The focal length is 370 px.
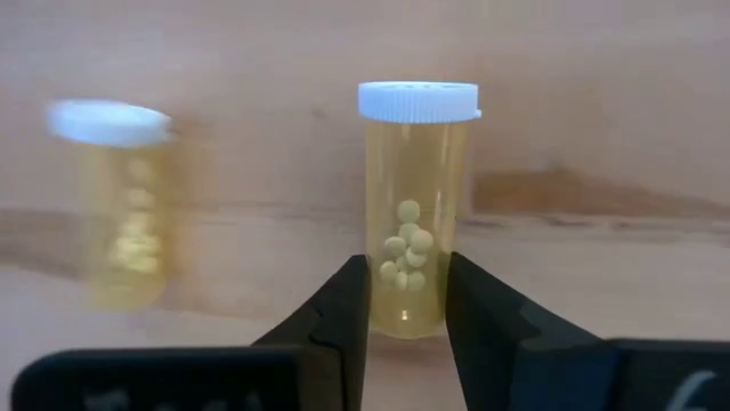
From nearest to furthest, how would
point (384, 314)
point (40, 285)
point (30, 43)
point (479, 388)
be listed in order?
1. point (479, 388)
2. point (384, 314)
3. point (30, 43)
4. point (40, 285)

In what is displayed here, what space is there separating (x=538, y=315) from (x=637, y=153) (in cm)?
6.0

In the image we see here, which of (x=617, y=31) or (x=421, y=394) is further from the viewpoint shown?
(x=421, y=394)

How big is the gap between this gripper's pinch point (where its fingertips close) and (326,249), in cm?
2.9

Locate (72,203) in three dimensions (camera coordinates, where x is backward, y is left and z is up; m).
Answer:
(-0.137, 0.112, 0.001)

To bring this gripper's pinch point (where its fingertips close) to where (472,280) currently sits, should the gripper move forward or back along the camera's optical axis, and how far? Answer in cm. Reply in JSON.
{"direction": "back", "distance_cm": 2.3}

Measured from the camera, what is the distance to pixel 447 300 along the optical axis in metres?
0.09

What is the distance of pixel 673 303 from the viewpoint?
0.350 ft

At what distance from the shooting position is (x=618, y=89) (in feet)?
0.31

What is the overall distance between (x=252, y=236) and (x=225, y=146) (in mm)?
31

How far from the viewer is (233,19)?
10.6 centimetres

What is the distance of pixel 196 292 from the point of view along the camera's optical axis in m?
0.14

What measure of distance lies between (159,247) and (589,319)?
146mm

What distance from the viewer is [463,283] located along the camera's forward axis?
84 mm

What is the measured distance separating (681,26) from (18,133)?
8.13 inches

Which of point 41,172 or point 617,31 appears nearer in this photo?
point 617,31

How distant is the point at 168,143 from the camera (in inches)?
4.74

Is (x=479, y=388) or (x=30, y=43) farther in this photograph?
(x=30, y=43)

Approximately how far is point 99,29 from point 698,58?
0.17 m

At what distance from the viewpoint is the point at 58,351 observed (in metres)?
0.17

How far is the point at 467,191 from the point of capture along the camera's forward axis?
0.11m

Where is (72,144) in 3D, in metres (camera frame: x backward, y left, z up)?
(-0.129, 0.106, 0.022)

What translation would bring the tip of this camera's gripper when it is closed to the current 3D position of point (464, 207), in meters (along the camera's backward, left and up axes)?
(-0.001, -0.017, 0.018)

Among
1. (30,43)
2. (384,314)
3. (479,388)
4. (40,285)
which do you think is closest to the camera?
(479,388)

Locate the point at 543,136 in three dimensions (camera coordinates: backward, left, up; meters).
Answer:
(-0.100, -0.047, 0.019)

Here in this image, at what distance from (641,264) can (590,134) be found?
0.04 metres

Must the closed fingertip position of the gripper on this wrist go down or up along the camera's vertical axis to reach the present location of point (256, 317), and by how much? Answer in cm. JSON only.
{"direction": "down", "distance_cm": 2.3}
